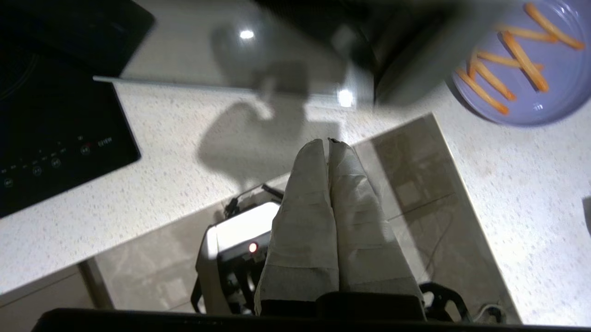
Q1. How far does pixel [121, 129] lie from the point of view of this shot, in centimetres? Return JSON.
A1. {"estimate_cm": 40.5}

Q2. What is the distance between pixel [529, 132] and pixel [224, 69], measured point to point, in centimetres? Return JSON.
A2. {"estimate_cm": 43.1}

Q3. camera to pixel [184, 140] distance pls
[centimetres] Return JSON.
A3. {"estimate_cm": 40.8}

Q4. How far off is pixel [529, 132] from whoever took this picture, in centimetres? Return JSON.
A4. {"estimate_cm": 40.8}

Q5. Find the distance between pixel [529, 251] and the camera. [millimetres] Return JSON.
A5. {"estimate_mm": 408}

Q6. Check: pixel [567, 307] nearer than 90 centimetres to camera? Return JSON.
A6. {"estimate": true}

